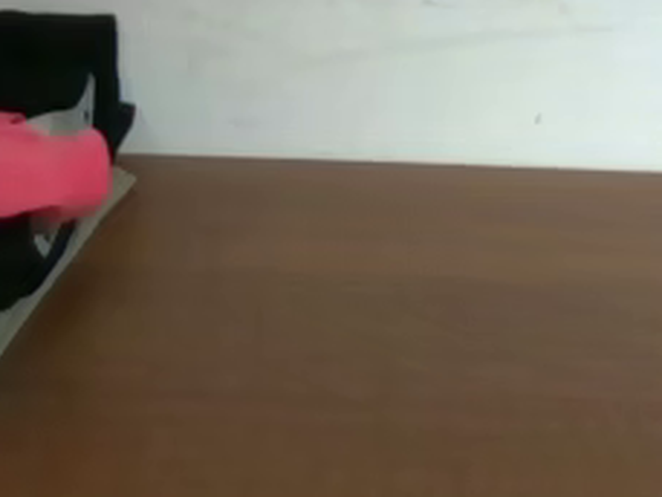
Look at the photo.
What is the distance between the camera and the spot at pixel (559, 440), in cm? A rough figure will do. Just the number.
39
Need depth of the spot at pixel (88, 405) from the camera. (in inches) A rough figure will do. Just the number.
15
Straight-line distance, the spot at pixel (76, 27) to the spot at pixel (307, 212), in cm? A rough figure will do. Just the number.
18
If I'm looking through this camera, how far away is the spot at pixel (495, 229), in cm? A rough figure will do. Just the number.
56
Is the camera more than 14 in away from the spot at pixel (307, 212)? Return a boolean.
True
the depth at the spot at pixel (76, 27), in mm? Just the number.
580
